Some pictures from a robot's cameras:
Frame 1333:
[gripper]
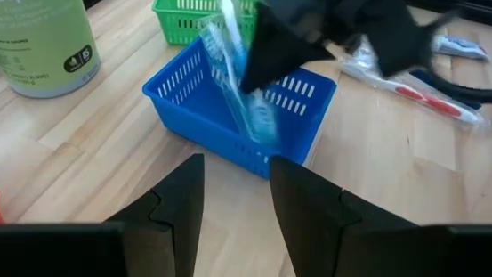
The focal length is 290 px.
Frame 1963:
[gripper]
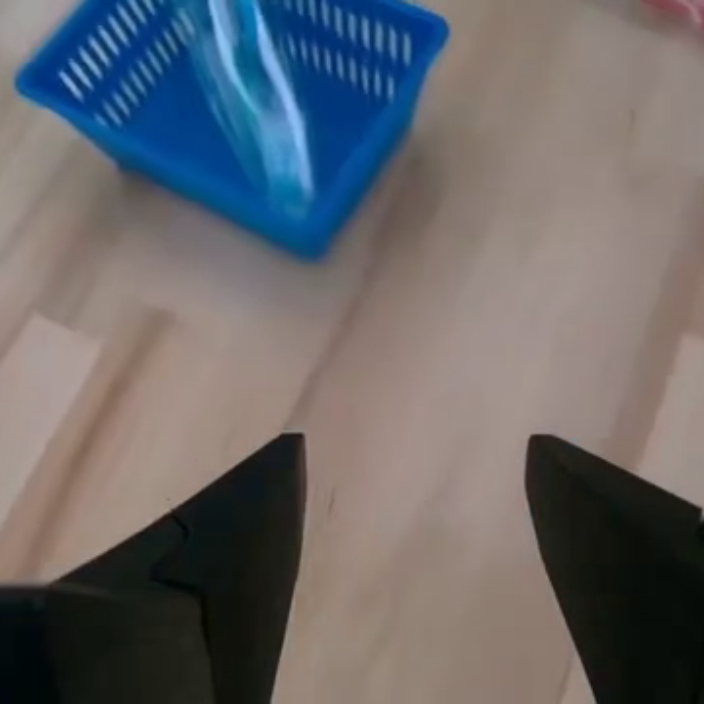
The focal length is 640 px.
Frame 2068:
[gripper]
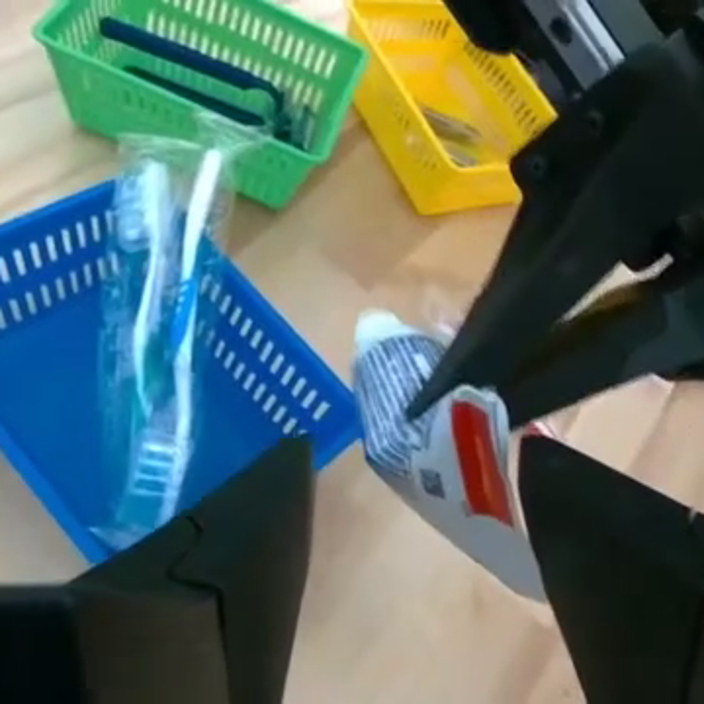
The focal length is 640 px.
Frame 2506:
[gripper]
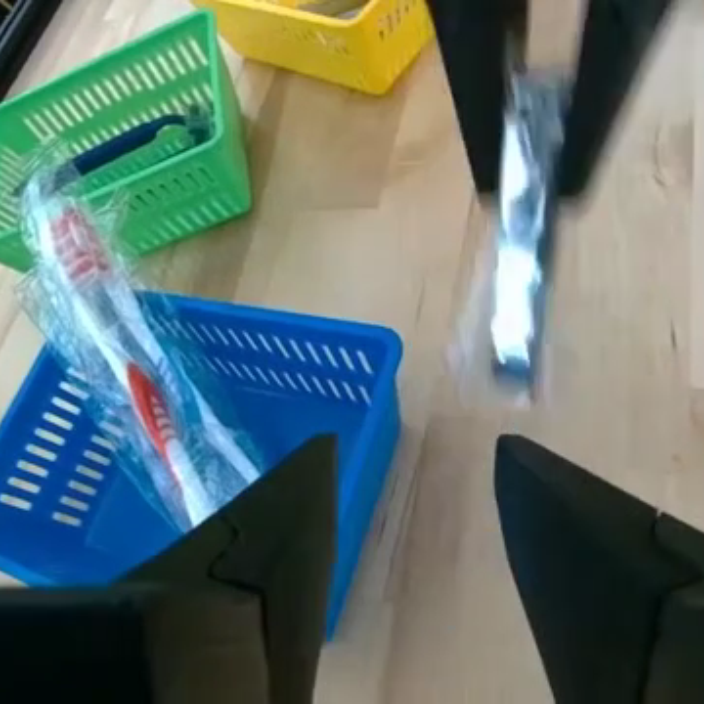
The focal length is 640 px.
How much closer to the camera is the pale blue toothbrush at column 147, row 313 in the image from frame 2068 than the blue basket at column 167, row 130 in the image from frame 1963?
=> 6.1 cm
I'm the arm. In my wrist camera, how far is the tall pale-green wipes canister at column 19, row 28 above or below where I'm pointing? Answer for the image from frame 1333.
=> up by 4.4 cm
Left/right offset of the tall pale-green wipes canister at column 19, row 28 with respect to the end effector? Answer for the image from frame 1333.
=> left by 18.4 cm
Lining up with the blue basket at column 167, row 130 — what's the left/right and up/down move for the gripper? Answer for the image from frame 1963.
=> left by 10.9 cm; up by 5.5 cm
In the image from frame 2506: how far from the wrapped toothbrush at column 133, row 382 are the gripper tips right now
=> 14.6 cm
